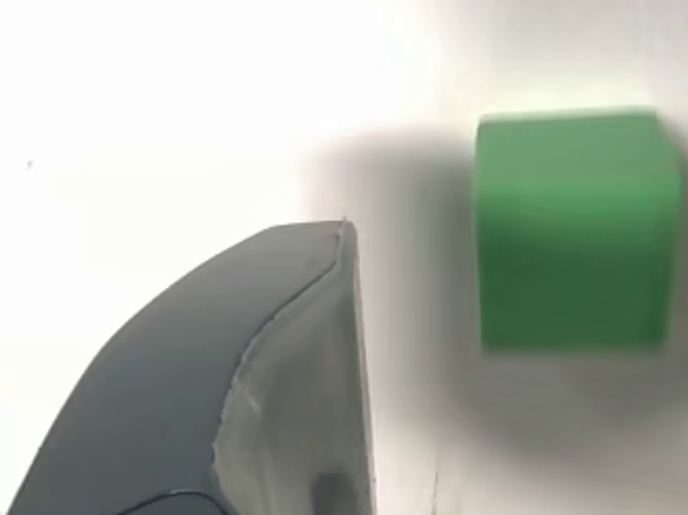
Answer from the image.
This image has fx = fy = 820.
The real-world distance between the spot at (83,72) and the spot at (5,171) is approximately 4 cm.
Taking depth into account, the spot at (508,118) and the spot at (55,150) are 12 cm apart.
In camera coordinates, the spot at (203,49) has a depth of 20 cm.
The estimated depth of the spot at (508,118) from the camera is 19 cm.
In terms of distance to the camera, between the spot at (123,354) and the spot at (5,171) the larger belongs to the spot at (5,171).
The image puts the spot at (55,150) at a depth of 22 cm.
